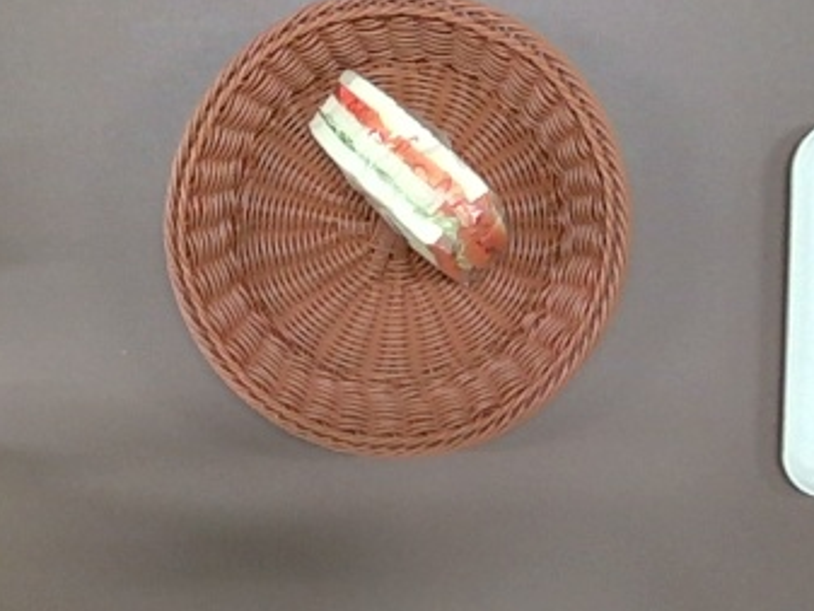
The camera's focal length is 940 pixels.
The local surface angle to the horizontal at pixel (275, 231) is 1°.
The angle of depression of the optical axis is 83°.
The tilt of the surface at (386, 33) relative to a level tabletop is 58°.
